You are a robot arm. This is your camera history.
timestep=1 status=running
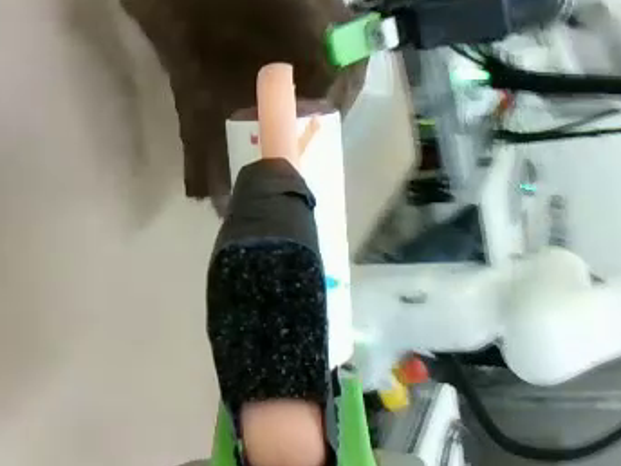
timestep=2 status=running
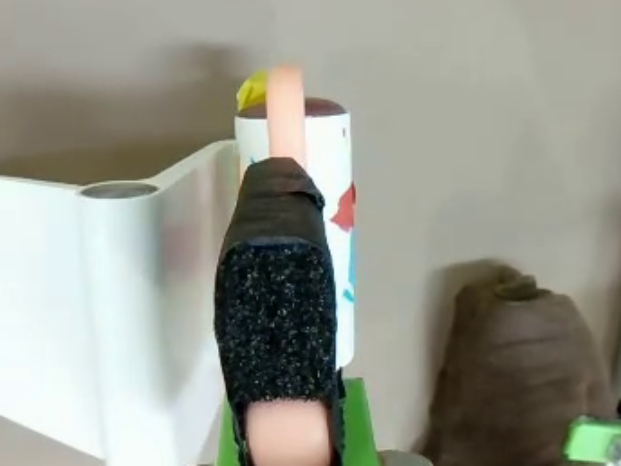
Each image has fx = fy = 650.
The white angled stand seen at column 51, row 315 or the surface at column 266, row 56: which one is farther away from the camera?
the surface at column 266, row 56

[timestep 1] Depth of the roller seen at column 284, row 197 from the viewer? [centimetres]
11.7 cm

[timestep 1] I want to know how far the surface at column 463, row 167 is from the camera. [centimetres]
217.6 cm

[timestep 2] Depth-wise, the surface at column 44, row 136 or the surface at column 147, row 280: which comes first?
the surface at column 147, row 280

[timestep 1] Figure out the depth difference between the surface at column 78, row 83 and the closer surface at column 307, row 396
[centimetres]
28.3 cm

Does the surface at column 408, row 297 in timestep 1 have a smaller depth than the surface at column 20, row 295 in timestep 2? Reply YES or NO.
NO

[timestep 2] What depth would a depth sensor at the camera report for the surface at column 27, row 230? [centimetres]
20.7 cm

